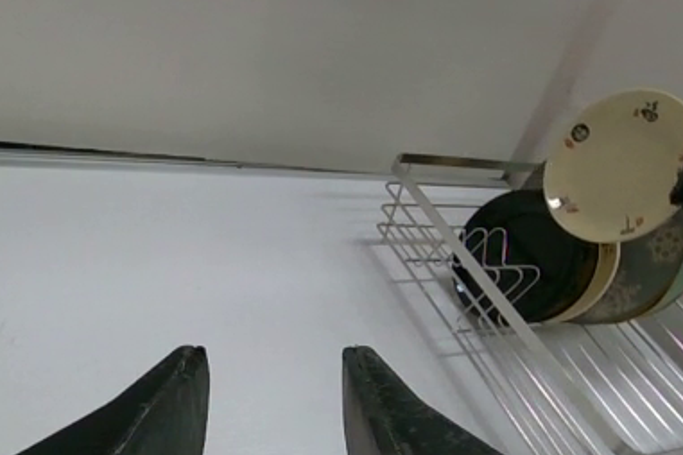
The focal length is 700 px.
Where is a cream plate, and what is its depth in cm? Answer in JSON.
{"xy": [610, 172], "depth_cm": 66.6}
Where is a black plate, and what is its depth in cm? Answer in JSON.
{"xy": [538, 242], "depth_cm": 72.2}
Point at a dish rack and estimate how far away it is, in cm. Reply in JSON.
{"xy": [674, 387], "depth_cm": 80.6}
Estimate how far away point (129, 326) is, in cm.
59.3
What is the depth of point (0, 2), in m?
0.65
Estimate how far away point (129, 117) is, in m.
0.78
